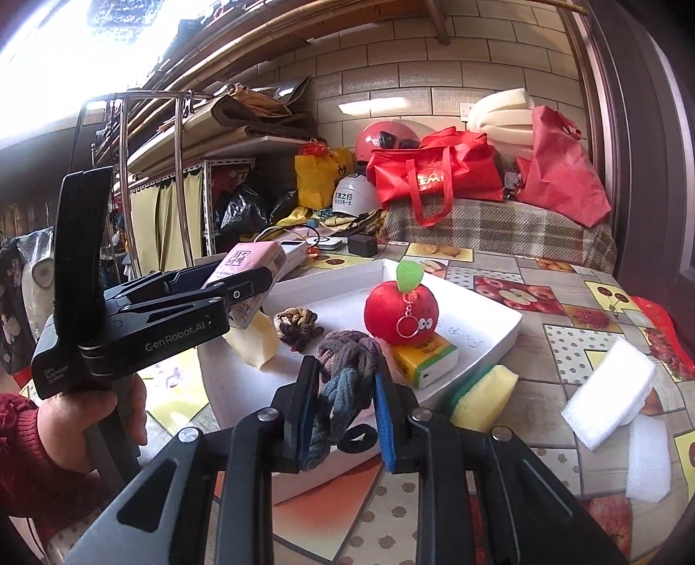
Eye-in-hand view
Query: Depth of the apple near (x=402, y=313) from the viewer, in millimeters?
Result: roughly 217 millimeters
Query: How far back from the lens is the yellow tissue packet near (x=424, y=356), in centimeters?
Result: roughly 22.3 centimeters
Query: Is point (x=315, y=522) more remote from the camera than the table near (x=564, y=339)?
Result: no
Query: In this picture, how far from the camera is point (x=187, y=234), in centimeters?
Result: roughly 85.9 centimeters
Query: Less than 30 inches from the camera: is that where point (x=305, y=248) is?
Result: yes
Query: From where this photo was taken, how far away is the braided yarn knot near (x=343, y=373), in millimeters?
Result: roughly 100 millimeters
